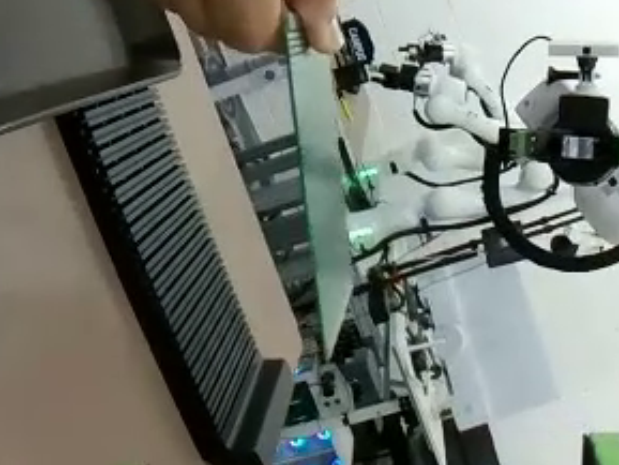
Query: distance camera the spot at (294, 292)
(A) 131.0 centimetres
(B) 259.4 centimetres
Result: (B) 259.4 centimetres
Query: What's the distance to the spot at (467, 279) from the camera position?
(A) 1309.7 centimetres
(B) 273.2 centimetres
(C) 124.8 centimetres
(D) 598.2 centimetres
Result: (B) 273.2 centimetres
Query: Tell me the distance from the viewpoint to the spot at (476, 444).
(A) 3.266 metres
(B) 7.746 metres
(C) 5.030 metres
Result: (A) 3.266 metres
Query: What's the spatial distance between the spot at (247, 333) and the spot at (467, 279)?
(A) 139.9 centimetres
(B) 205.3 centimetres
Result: (B) 205.3 centimetres
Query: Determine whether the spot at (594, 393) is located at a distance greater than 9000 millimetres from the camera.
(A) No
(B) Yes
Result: (A) No
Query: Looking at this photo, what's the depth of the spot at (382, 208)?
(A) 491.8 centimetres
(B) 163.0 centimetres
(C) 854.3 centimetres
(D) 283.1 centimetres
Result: (D) 283.1 centimetres
